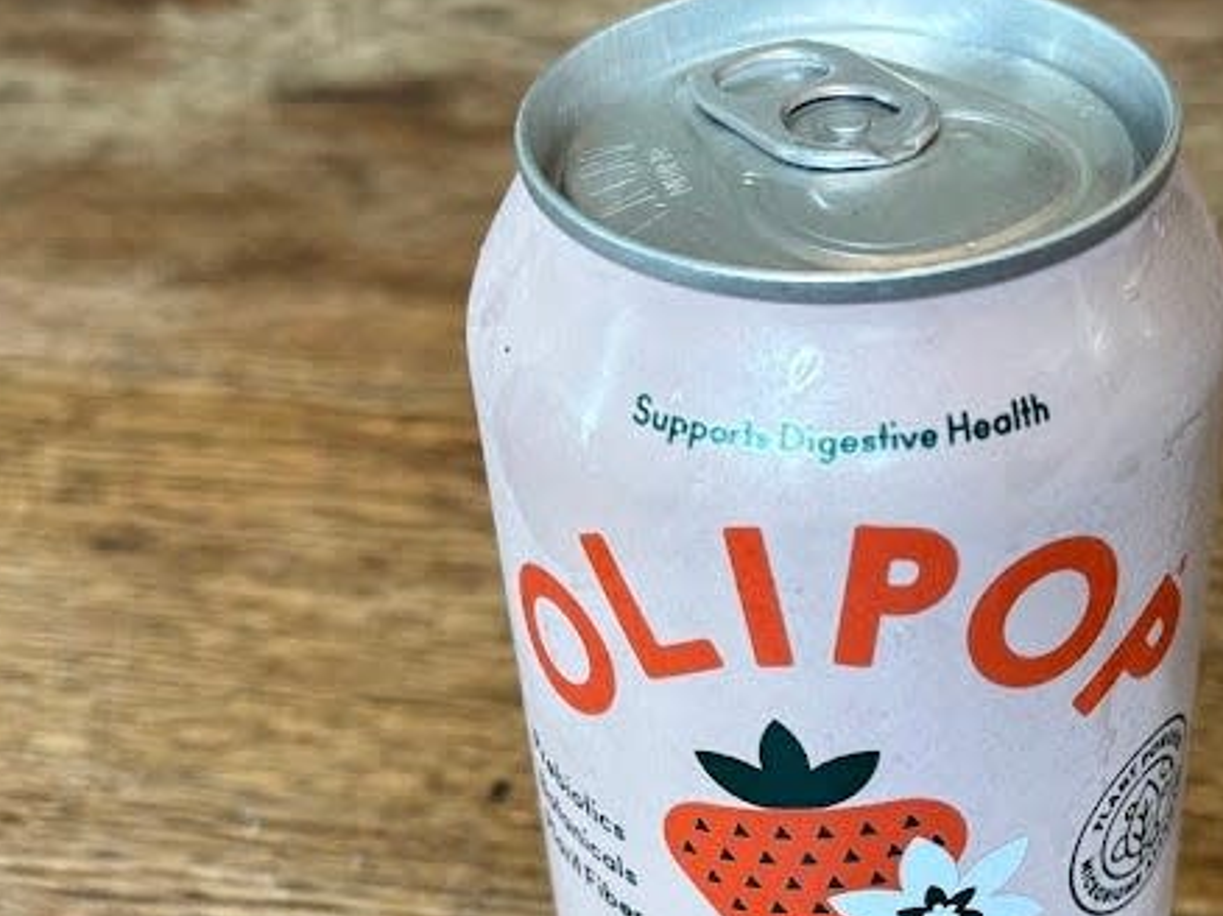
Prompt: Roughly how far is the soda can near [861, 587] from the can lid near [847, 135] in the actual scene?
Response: 0.039 m

